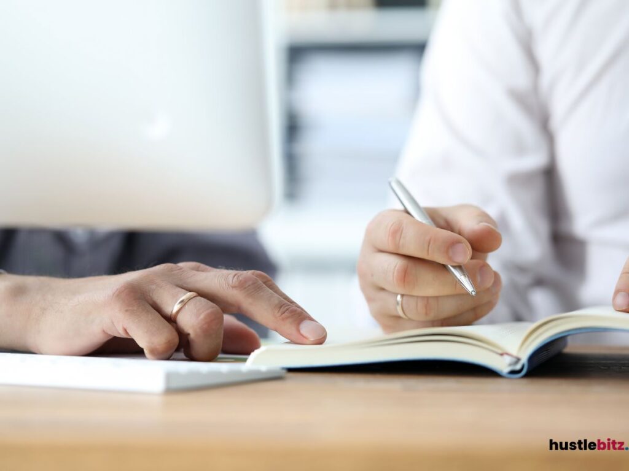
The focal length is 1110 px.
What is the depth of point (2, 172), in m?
0.814
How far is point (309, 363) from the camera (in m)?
0.713
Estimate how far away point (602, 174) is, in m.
1.173
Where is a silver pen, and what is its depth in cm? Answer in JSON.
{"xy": [426, 219], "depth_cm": 81.3}
